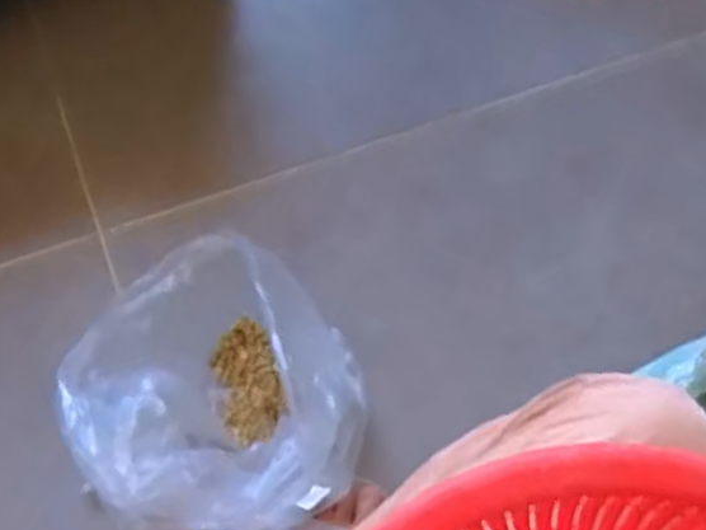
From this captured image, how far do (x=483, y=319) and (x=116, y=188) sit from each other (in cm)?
49.1

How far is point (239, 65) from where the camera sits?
3.680ft

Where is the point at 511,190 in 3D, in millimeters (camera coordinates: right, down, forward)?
(170, -81, 955)

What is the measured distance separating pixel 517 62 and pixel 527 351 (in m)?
0.491

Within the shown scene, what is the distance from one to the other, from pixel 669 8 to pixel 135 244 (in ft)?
2.367

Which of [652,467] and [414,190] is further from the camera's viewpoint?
[414,190]

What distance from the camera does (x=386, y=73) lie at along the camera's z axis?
46.13 inches

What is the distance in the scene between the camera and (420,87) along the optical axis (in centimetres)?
117.7

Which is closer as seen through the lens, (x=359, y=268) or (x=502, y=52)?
(x=359, y=268)

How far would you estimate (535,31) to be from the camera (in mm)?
1159

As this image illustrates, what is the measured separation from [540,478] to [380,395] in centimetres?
52.5

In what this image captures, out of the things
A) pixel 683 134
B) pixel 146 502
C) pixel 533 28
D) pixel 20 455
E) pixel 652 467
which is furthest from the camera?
pixel 533 28

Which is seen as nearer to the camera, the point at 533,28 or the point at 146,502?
the point at 146,502

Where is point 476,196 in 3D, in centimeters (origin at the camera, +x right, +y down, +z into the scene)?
(13.2, -7.4, 94.7)

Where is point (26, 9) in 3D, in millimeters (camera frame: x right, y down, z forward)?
(-373, -292, 970)

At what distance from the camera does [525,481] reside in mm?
292

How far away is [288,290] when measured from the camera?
2.544ft

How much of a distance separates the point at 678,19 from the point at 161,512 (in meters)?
0.869

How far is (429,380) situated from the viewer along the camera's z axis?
0.818 meters

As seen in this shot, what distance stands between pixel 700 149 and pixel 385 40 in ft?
1.358

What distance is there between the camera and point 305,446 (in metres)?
0.686

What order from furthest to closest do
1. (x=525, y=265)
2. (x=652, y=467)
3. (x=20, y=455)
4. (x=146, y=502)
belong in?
(x=525, y=265) > (x=20, y=455) > (x=146, y=502) > (x=652, y=467)

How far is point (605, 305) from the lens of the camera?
863 millimetres
